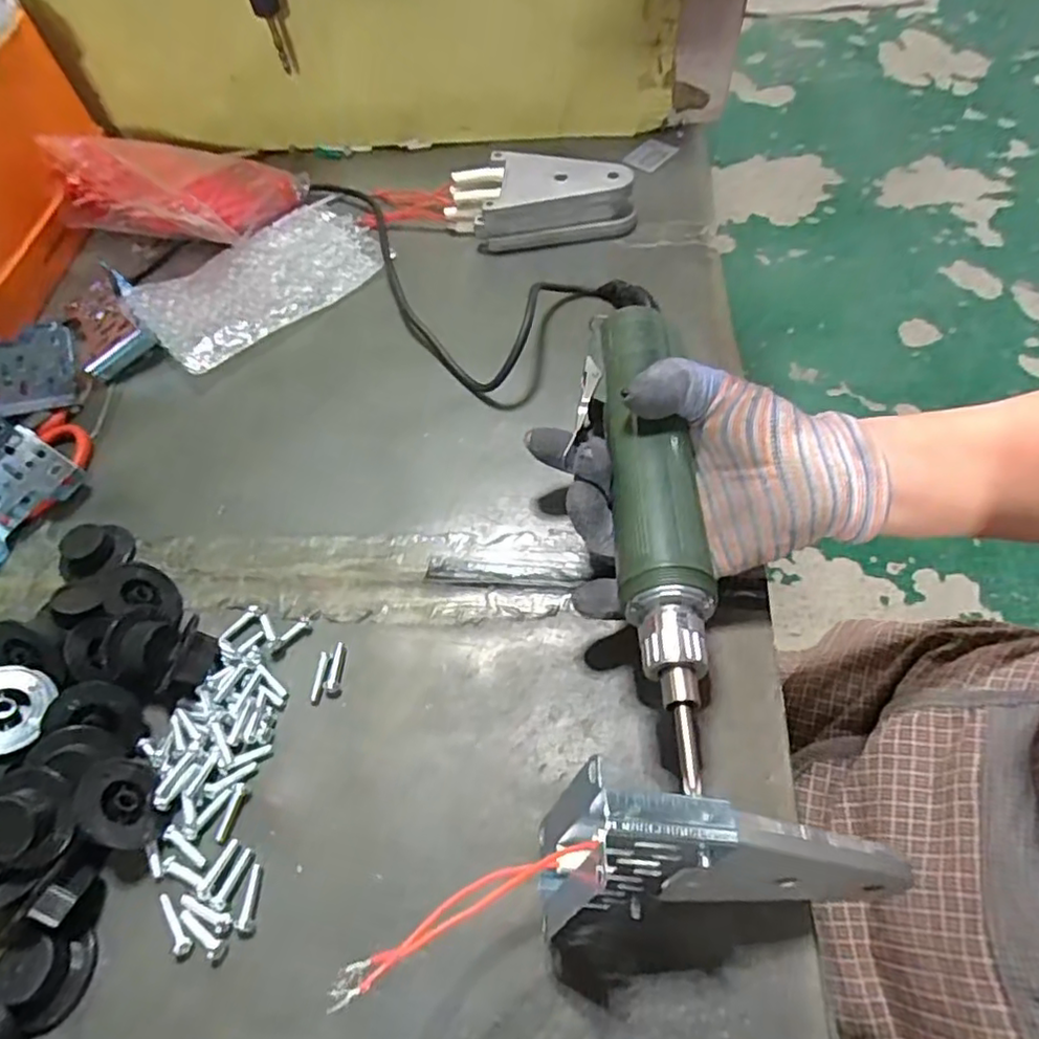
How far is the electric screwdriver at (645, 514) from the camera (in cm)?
30.5
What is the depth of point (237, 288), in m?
0.46
